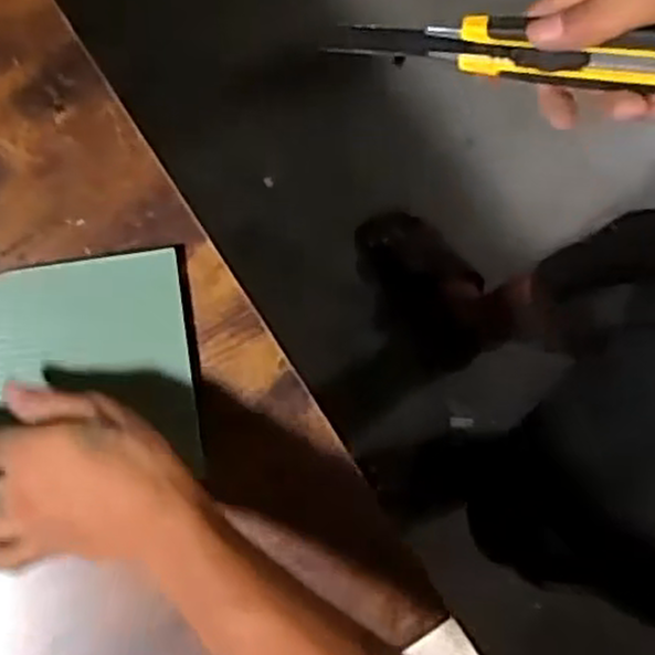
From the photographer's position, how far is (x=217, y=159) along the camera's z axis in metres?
1.363

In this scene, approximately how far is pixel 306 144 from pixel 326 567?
0.962 metres

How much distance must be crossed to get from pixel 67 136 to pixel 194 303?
146 millimetres

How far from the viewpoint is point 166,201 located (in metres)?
0.557

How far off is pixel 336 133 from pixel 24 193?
36.11 inches

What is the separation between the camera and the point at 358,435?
1379 mm

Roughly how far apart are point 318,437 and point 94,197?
21.7cm

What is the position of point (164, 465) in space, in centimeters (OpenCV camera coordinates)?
(-8.9, 7.2, 45.3)

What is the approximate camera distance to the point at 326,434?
55.7cm

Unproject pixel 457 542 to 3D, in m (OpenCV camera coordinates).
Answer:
(0.187, 0.317, 1.360)

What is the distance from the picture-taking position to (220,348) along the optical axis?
0.551 m

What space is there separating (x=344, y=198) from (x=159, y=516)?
1.014 m

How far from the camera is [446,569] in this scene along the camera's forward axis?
4.449 ft

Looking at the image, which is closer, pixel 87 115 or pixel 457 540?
pixel 87 115

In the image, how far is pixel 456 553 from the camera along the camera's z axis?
135.8 centimetres

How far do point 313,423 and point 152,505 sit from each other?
0.144 m

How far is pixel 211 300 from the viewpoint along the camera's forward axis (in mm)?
555

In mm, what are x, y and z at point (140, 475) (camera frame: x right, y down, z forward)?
(-100, 77, 448)

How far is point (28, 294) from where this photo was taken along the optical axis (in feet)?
1.727
